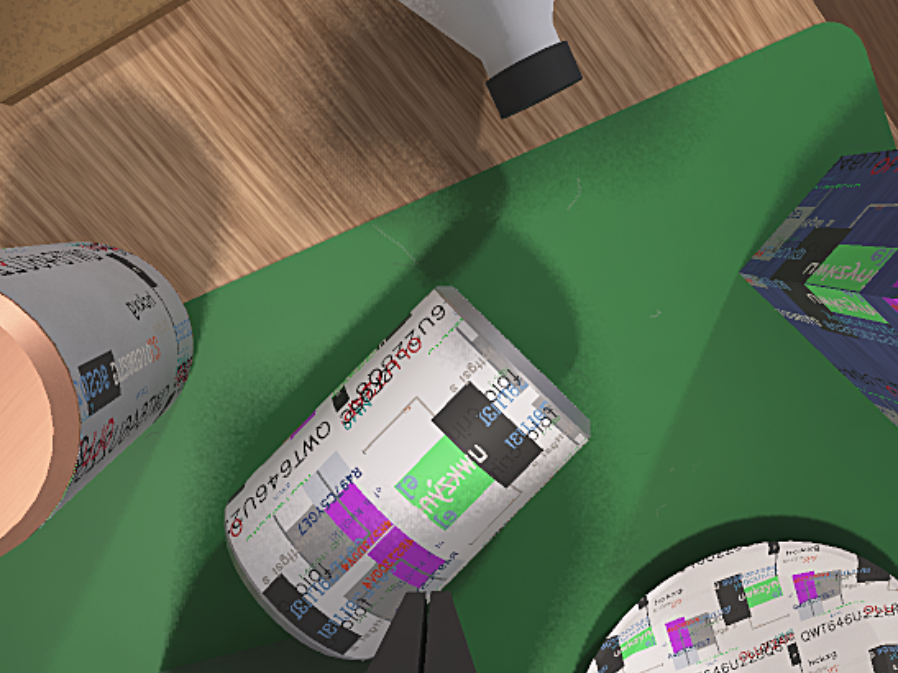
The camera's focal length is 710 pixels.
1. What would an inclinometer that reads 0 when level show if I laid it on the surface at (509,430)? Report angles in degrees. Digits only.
6
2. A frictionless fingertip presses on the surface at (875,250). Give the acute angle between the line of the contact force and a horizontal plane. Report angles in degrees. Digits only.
0
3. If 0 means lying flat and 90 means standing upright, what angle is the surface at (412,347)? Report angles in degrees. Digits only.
59
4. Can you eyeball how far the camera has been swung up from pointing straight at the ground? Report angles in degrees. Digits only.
11
